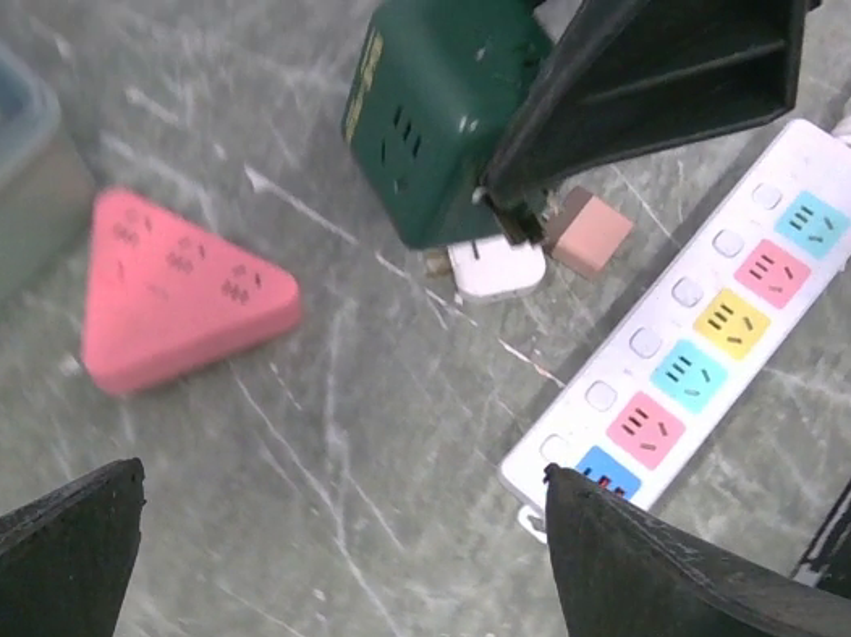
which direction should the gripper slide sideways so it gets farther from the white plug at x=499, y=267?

left

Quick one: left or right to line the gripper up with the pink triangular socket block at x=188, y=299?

left

